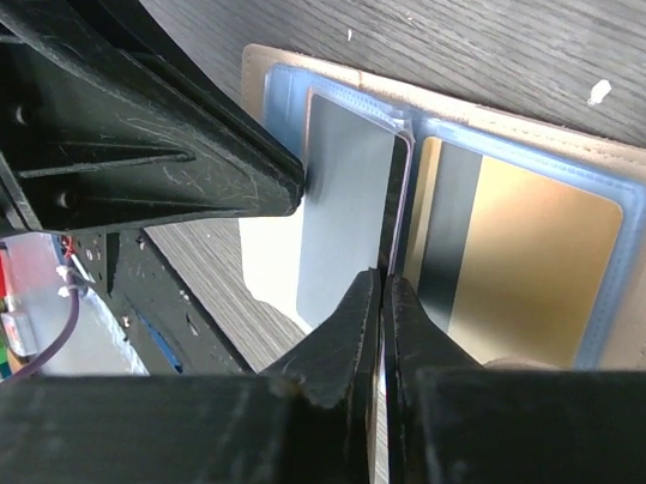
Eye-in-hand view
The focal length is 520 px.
Operator: Guess how far the spot at x=343, y=201 is from the lens.
[A] 16.8 cm
[B] 8.3 cm
[C] 4.1 cm
Robot: A
Operator: what depth is the spot at x=464, y=339 at
[A] 7.5 cm
[B] 14.1 cm
Robot: B
Operator: From this vantage point, how far off is the spot at x=227, y=86?
[A] 34.1 cm
[B] 53.0 cm
[C] 21.9 cm
[D] 14.1 cm
Robot: C
Operator: How far back from the lens is the spot at x=112, y=114?
[A] 34.8 cm
[B] 15.4 cm
[C] 10.3 cm
[D] 23.2 cm
Robot: B
Operator: Range to the spot at x=14, y=129?
[A] 32.8 cm
[B] 69.3 cm
[C] 15.5 cm
Robot: C
Operator: For this image, determine the depth of the spot at x=513, y=89.
[A] 44.2 cm
[B] 22.9 cm
[C] 11.8 cm
[D] 6.1 cm
Robot: C
Operator: If I'm looking through this camera, how far away is the spot at x=633, y=283?
[A] 10.3 cm
[B] 5.9 cm
Robot: A
